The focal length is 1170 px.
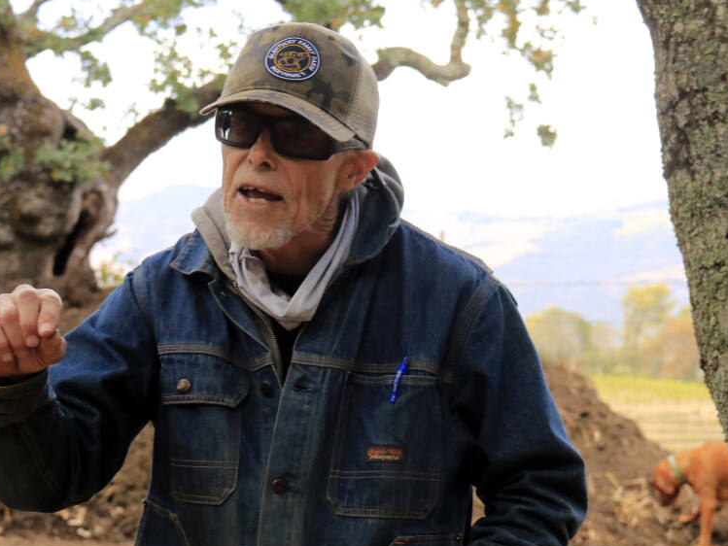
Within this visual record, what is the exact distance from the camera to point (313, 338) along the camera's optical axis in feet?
8.20

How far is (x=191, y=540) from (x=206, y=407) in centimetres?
28

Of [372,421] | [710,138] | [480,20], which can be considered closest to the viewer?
[372,421]

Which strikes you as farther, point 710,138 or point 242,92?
point 710,138

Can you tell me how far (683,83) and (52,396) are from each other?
2.18m

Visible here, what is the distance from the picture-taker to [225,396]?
2.49 m

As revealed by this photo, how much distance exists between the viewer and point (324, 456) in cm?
243

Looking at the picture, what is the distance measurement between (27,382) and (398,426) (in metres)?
0.76

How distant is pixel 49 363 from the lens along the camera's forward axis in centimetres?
224

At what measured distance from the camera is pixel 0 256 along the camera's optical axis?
12.7 m

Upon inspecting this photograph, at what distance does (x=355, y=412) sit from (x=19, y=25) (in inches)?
443

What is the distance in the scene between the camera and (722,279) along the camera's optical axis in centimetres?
338

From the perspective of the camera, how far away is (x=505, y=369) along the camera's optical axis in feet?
8.44

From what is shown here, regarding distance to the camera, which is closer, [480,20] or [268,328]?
[268,328]

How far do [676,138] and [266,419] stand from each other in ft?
5.72

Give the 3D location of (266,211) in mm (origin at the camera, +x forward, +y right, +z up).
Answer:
(2583, -215, 136)

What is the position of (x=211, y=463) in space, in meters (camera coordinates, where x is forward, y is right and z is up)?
(2.46, -0.32, -0.41)

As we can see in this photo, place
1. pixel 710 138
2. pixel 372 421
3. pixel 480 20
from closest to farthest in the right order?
1. pixel 372 421
2. pixel 710 138
3. pixel 480 20

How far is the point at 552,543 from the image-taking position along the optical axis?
2568 millimetres

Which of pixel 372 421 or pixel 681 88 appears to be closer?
pixel 372 421

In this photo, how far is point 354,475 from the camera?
242 cm

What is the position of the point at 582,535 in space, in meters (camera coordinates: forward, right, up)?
(9.90, 1.86, -2.24)

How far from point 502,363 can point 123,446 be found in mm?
868
